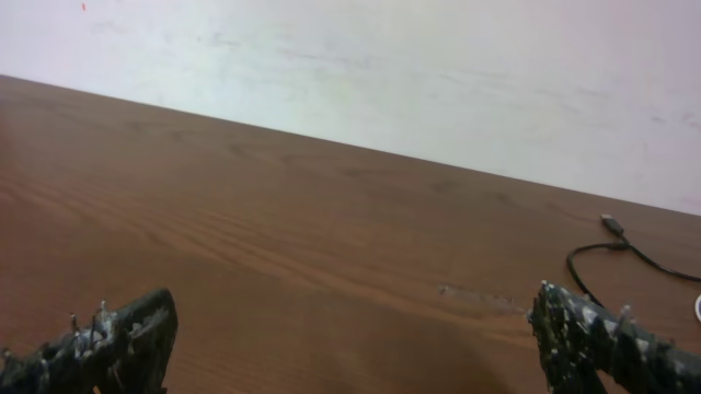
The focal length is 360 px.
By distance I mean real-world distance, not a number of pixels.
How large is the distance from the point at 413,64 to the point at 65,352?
564 millimetres

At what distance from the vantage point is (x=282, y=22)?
1.890 feet

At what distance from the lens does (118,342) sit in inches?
2.81

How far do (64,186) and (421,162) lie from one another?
511 millimetres

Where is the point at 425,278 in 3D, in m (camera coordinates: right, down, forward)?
(0.080, 0.085, 0.365)

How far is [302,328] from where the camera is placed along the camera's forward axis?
29.9 cm

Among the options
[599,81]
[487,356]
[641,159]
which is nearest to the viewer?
[487,356]

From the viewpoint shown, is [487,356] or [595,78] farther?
[595,78]

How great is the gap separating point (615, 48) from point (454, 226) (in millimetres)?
330

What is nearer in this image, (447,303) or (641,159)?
(447,303)

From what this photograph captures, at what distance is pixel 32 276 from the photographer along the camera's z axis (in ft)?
1.042

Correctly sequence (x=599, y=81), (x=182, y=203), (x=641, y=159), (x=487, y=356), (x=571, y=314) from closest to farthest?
(x=571, y=314) → (x=487, y=356) → (x=182, y=203) → (x=599, y=81) → (x=641, y=159)

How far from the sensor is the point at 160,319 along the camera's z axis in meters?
0.086

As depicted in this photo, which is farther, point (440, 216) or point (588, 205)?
point (588, 205)

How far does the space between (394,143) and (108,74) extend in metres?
0.594

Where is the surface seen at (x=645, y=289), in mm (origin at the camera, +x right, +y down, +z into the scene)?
(325, 102, 383)

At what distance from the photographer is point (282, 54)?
0.600 metres

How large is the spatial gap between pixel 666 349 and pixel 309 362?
25.0cm

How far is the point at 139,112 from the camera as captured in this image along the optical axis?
2.222 feet

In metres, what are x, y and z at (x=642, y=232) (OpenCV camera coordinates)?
(0.405, 0.051, 0.483)

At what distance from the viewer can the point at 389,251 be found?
39.8 cm

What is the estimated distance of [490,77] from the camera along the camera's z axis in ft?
1.751

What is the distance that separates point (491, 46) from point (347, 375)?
48.0cm
